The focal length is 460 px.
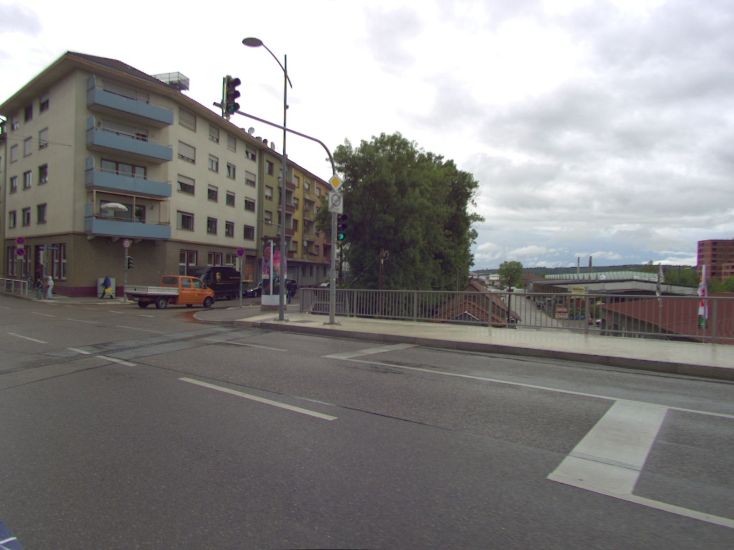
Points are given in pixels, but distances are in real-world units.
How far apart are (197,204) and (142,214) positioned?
741cm

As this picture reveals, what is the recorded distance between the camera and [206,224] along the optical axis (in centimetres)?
4186

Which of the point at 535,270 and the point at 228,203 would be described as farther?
the point at 228,203

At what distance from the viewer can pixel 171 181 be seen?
3485cm

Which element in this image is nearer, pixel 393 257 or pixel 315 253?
pixel 393 257

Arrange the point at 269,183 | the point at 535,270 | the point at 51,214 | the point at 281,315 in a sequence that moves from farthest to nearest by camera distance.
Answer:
the point at 269,183 → the point at 51,214 → the point at 281,315 → the point at 535,270

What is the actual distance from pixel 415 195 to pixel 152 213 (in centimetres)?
1974

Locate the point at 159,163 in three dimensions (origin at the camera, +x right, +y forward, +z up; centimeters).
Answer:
(-1590, 3396, 828)

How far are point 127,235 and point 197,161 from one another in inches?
385

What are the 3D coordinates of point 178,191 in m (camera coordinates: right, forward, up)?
(-15.91, 37.61, 6.87)

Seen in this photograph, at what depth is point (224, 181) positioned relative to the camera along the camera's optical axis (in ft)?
146

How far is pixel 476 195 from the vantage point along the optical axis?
6448cm

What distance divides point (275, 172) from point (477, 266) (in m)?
45.2

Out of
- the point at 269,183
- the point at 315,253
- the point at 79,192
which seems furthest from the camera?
the point at 315,253

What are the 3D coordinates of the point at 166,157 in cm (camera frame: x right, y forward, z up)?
(-1630, 3603, 925)

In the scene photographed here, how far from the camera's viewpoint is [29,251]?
34.3 m

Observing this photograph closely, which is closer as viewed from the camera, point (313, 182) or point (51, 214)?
point (51, 214)

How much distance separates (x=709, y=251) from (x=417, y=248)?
17222 millimetres

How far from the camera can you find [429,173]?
33.3 meters

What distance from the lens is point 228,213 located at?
48.1 m

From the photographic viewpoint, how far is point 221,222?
1743 inches

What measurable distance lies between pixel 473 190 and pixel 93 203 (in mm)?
48669

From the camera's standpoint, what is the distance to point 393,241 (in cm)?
3393
